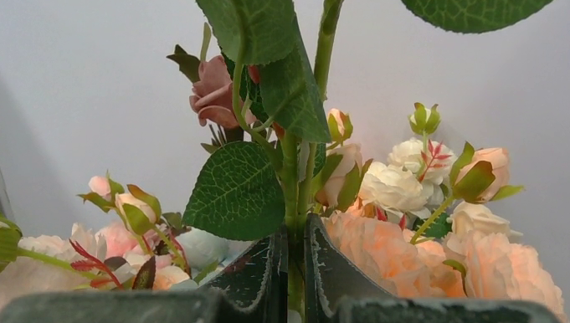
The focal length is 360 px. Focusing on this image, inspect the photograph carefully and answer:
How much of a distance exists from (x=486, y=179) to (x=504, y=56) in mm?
218

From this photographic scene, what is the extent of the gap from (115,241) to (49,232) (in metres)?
0.404

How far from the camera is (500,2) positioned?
0.069m

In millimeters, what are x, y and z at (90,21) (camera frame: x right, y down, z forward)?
(-266, -192, 515)

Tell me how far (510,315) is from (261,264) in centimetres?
6.6

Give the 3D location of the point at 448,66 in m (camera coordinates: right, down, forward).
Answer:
(0.156, -0.090, 0.337)

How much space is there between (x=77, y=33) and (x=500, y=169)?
56.7 cm

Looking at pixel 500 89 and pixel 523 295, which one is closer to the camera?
pixel 523 295

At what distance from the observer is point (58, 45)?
546 millimetres

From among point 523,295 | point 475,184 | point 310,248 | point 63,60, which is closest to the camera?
point 310,248

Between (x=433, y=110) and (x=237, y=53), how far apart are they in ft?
0.929

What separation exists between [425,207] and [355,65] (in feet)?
0.531

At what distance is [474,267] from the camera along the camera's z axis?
0.159 metres

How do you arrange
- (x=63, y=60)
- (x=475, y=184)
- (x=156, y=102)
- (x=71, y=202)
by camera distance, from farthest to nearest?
(x=71, y=202) > (x=63, y=60) > (x=156, y=102) > (x=475, y=184)

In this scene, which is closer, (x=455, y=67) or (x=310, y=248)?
(x=310, y=248)

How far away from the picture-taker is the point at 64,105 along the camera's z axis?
22.16 inches

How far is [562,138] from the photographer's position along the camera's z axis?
30.6 centimetres

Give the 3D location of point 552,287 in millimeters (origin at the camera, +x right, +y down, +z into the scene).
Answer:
(116, 55, 148)

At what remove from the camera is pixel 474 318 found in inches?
1.21

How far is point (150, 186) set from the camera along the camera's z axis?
20.79 inches

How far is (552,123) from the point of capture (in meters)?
0.308

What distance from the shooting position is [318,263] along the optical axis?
0.092 m

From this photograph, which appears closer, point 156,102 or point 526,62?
point 526,62
